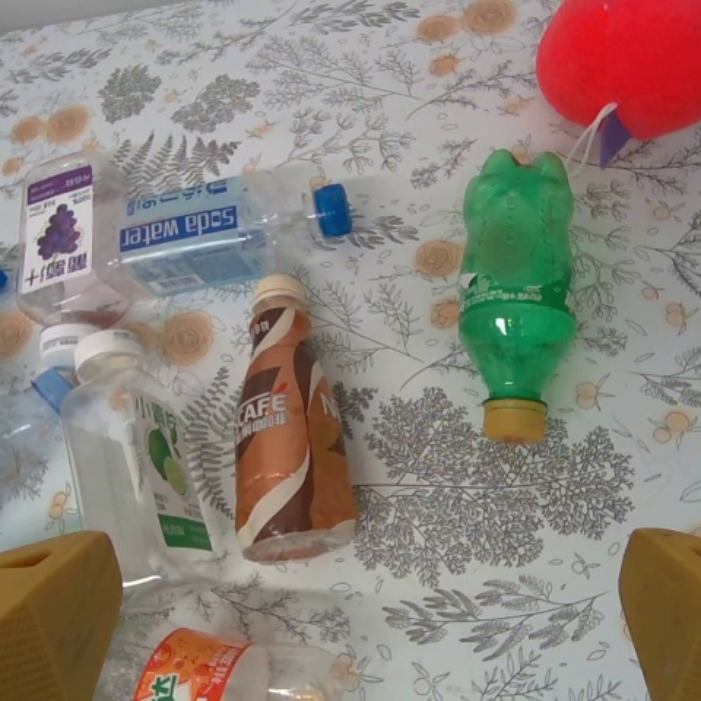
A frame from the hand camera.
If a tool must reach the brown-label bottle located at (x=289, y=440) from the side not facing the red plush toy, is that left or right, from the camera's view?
left
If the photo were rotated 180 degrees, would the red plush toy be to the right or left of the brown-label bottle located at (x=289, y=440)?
left
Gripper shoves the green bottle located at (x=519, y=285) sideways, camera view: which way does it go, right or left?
right
